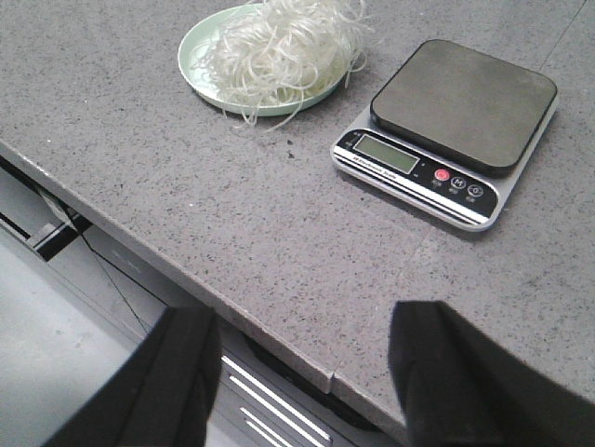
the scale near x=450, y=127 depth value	0.400 m
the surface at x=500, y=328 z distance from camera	0.327 m
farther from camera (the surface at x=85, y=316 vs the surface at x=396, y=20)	the surface at x=85, y=316
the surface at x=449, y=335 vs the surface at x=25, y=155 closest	the surface at x=449, y=335
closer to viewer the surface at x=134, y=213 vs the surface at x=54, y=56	the surface at x=134, y=213
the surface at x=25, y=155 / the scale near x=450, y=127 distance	0.384 m
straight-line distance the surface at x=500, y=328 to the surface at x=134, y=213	0.298 m
